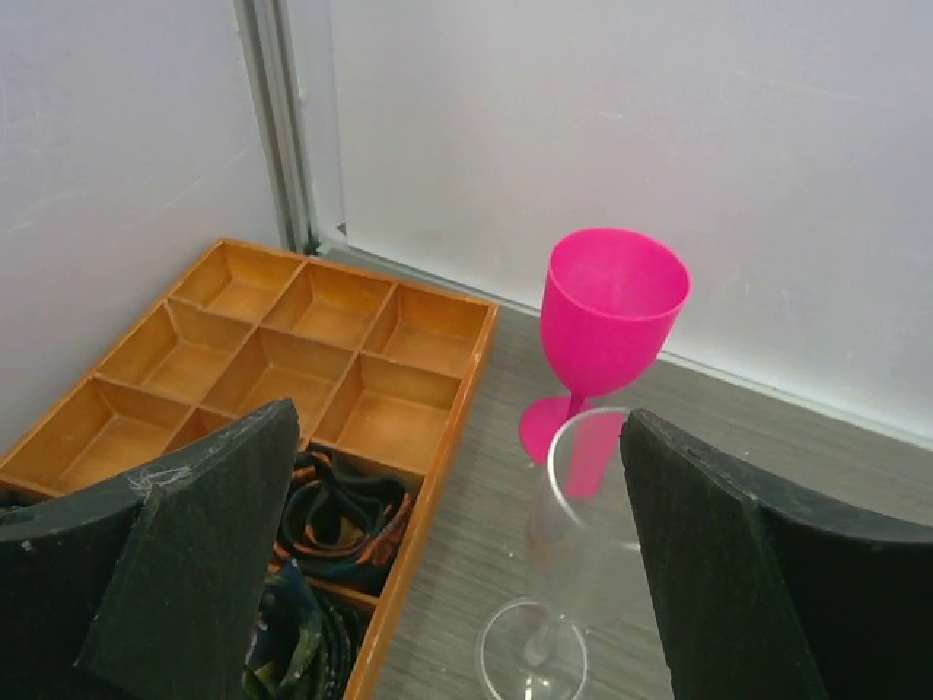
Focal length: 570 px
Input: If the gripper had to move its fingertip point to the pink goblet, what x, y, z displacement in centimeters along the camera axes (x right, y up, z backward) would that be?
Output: [10.3, 6.0, -23.1]
